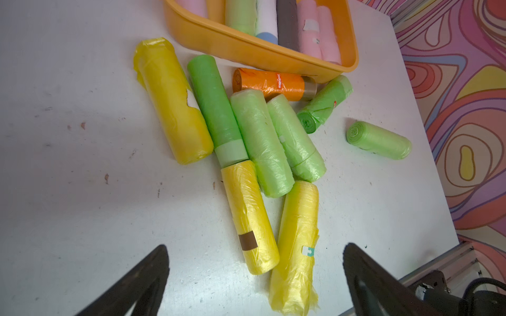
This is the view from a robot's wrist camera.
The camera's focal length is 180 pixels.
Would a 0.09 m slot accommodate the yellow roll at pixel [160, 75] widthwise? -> Yes
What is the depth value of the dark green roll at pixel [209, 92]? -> ~0.236 m
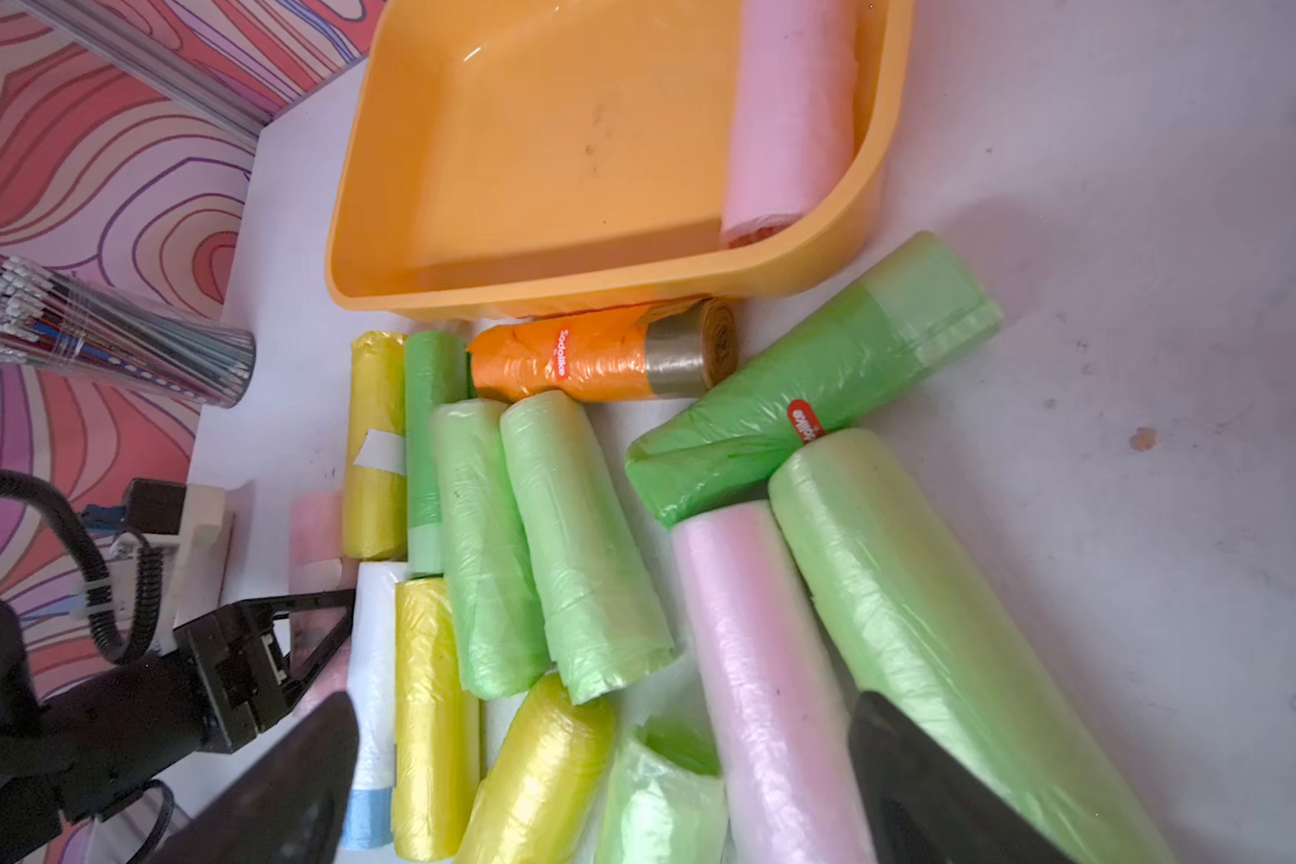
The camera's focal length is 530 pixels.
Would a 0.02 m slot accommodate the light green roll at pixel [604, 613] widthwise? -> No
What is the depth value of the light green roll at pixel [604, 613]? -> ~0.232 m
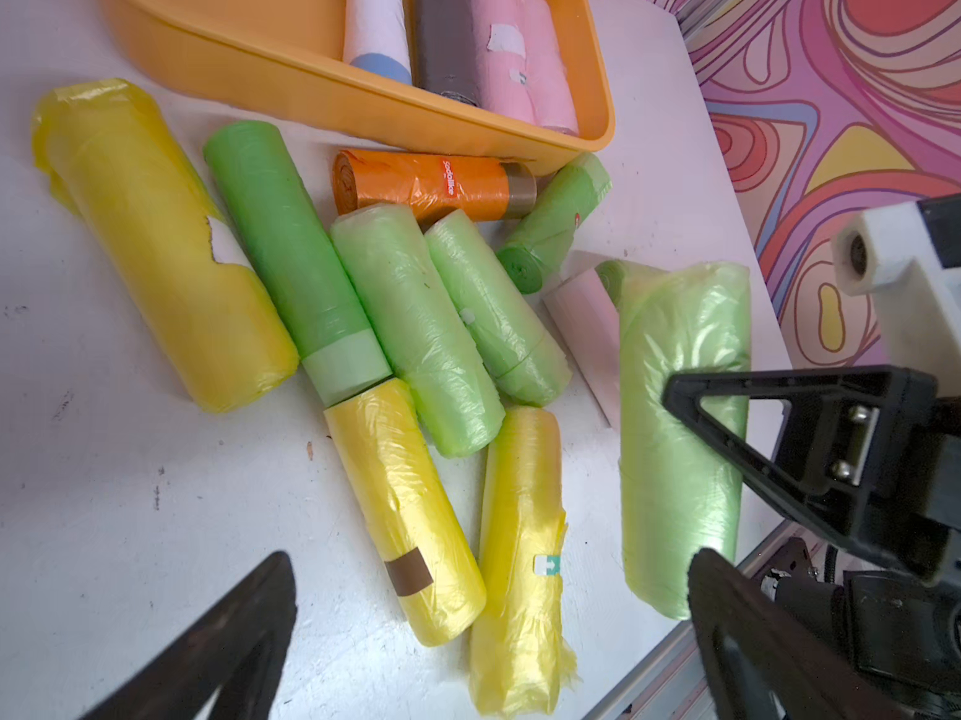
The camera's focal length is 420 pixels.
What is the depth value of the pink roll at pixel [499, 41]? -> ~0.334 m
